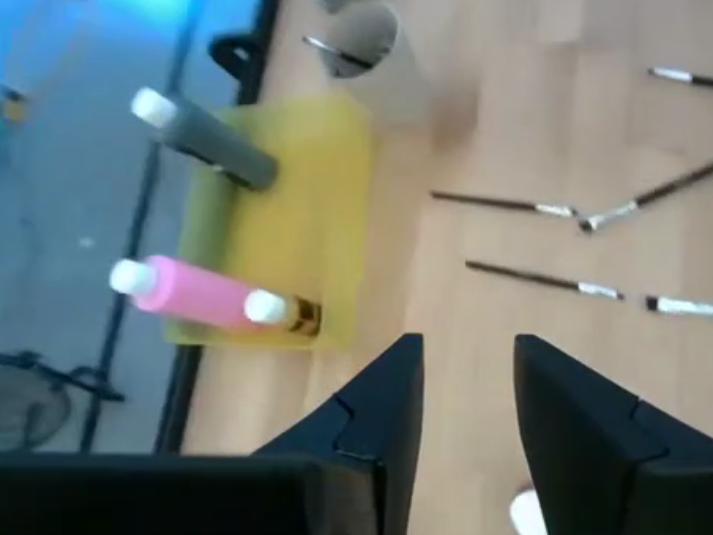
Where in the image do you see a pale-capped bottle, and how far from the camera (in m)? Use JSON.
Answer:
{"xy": [524, 516], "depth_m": 0.306}

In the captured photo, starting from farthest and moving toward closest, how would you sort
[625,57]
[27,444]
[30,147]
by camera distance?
[30,147], [27,444], [625,57]

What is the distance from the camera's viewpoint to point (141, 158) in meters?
2.13

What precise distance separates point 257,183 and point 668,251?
425 mm

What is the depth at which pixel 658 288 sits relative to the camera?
1.258 feet

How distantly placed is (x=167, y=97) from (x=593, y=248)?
16.07 inches

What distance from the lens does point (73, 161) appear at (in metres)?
2.35

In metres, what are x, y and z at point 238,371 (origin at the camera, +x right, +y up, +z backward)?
(-0.123, -0.111, -0.564)

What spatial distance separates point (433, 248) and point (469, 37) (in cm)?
23.3

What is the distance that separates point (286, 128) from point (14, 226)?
2.29 metres

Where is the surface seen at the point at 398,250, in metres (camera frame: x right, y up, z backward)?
(0.043, 0.017, -0.508)

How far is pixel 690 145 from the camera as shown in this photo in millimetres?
397

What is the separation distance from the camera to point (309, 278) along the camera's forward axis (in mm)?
550

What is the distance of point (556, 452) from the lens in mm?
77

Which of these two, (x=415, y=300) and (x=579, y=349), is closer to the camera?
(x=579, y=349)

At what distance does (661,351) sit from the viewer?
37.2cm

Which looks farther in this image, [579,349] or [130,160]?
[130,160]

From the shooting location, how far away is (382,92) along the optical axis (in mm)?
470
